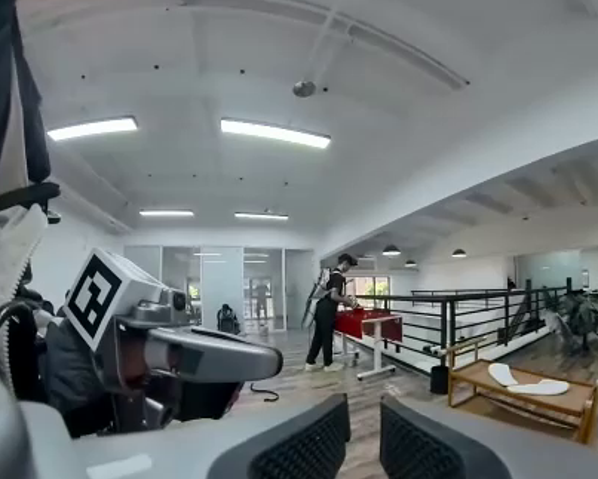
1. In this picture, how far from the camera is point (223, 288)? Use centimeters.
Its depth is about 597.0 cm.
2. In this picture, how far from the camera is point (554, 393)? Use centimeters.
Its depth is about 33.8 cm.
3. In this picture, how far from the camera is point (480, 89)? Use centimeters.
Its depth is about 174.6 cm.
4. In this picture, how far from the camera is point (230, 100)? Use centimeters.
Its depth is about 305.2 cm.
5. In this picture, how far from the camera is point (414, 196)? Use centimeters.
Its depth is about 275.6 cm.
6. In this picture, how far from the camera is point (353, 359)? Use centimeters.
Its depth is about 289.7 cm.
